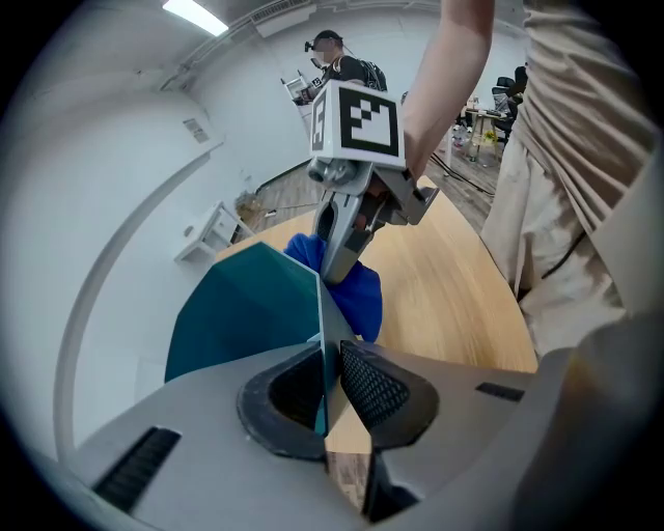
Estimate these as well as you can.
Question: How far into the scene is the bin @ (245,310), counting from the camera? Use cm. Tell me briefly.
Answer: That's 20.4 centimeters.

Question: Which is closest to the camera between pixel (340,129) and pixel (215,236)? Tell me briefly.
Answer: Looks like pixel (340,129).

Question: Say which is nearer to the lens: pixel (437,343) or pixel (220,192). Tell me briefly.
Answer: It looks like pixel (437,343) is nearer.

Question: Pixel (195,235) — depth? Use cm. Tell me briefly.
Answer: Looks like 143.8 centimeters.

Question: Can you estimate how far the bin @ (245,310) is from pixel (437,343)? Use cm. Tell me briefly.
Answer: Roughly 38.2 centimeters.

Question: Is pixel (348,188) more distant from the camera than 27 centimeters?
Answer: No.

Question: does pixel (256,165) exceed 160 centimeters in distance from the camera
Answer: Yes.

